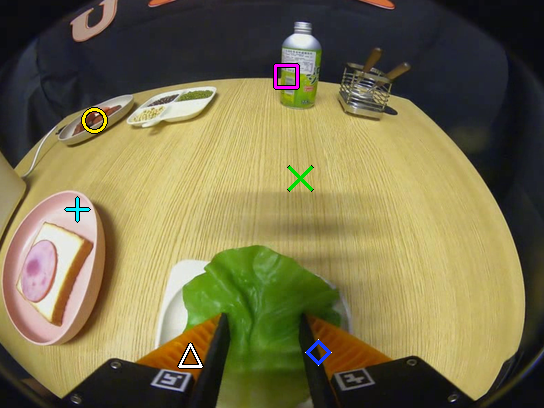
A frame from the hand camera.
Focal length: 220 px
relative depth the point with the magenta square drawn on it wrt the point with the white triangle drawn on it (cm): 23.3
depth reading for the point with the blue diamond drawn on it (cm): 8.5
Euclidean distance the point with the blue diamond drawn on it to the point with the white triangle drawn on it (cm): 6.3
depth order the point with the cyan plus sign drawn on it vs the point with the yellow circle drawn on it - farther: point with the yellow circle drawn on it
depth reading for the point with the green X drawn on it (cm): 24.6
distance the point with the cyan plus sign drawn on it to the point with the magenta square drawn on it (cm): 37.3
